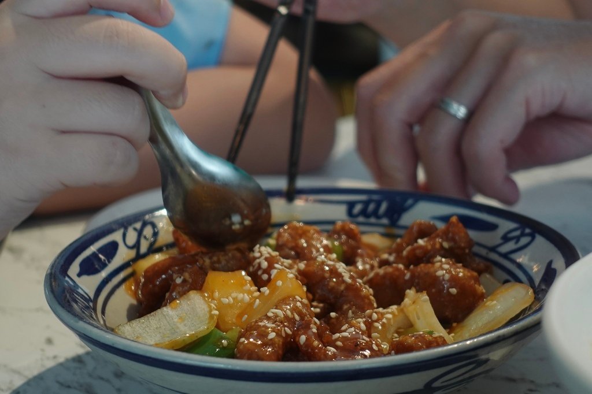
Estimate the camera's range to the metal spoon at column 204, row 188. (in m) Roughly 0.420m.
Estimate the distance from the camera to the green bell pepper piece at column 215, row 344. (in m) Roughly 0.362m.
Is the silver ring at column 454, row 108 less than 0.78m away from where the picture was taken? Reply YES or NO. YES.
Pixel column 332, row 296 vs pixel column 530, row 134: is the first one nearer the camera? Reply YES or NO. YES.
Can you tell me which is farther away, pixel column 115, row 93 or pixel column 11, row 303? Pixel column 11, row 303.
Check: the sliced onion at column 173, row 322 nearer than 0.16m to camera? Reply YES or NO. NO.
